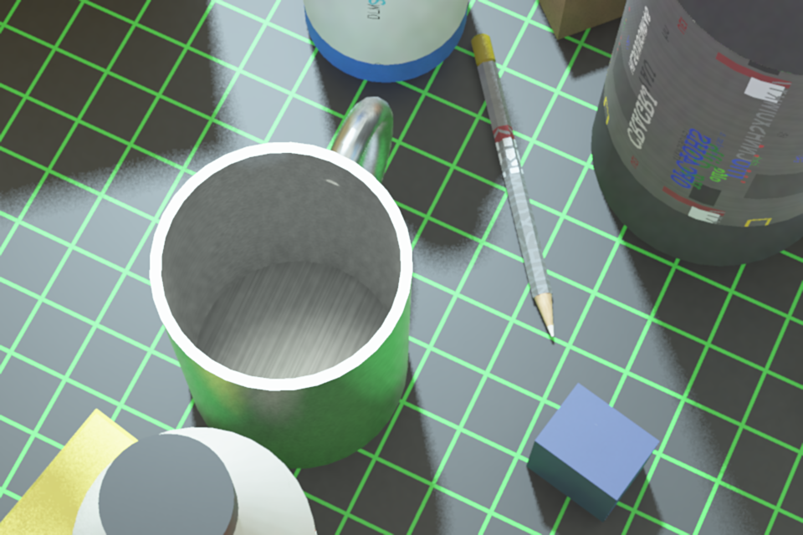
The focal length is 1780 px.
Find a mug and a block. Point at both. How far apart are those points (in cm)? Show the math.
Mug: pixel (291, 291), depth: about 61.1 cm
Block: pixel (590, 452), depth: about 56.0 cm
Gap in the image plane: about 10.9 cm
Depth gap = 61.1 - 56.0 = 5.1 cm
Straight-line distance = sqrt(gap in the image plane^2 + depth gap^2) = sqrt(10.9^2 + 5.1^2) = 12.0 cm
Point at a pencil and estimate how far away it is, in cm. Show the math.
Position in the image: (514, 177)
Edges: (479, 34), (552, 336)
Size in the image = sqrt((552 - 479)^2 + (336 - 34)^2) = 311 px
Real size: about 11.4 cm
Distance = focal length * real size / size in the image = 1780 * 11.4 / 311 = 65.2 cm
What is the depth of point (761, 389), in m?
0.605
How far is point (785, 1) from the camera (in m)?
0.440
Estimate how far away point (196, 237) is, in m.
0.548
